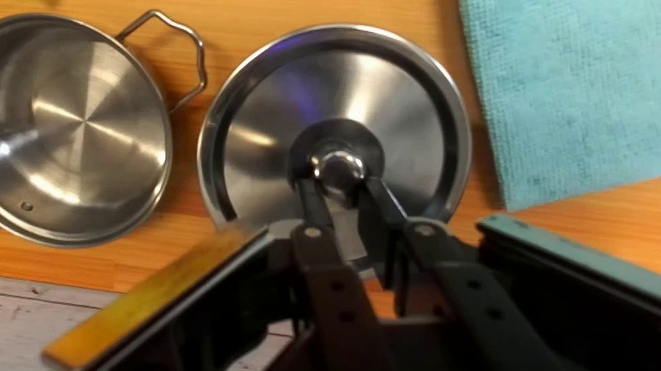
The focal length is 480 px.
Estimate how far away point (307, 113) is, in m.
0.174
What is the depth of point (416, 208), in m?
0.183
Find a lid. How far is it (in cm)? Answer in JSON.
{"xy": [339, 90], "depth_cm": 17.1}
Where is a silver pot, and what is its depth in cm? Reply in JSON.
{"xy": [56, 130], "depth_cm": 22.3}
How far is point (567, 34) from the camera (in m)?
0.183
